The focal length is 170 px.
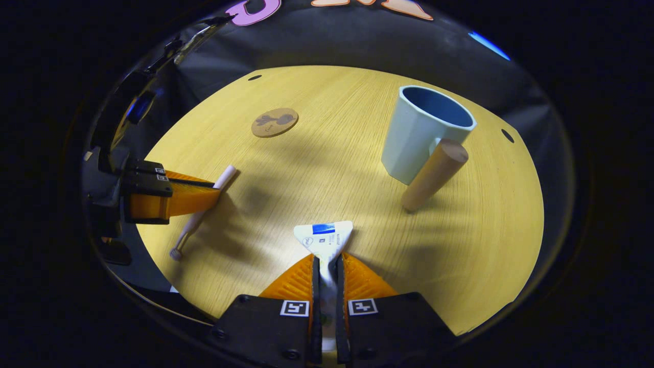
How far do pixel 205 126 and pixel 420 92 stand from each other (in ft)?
1.398

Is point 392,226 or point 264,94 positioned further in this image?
point 264,94

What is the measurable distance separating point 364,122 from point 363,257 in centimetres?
21.2

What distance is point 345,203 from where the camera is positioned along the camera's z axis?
17.0 centimetres

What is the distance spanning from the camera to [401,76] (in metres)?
0.345

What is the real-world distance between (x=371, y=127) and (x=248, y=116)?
0.237 metres

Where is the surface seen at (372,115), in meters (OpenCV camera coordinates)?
(0.073, -0.136, 0.239)

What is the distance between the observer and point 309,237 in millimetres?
131

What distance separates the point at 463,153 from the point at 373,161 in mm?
125

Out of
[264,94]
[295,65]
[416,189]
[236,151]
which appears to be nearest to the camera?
[416,189]

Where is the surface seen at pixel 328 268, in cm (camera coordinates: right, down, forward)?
(0.0, 6.7, 10.7)

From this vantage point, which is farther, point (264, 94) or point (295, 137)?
point (264, 94)

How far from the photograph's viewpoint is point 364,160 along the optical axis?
0.639ft

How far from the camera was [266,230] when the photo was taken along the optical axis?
0.527ft

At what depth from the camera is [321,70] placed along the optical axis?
0.371 metres

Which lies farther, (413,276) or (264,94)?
(264,94)

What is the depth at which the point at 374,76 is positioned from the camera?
335 millimetres

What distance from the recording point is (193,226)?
0.161 metres

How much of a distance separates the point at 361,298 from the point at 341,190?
12.7 centimetres

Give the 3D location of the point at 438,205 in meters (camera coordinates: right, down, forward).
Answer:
(0.128, 0.023, 0.158)

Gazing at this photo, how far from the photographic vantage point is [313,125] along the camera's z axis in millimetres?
234

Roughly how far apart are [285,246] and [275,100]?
12.54 inches

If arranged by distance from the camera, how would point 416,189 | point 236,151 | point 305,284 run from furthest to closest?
point 236,151 → point 416,189 → point 305,284
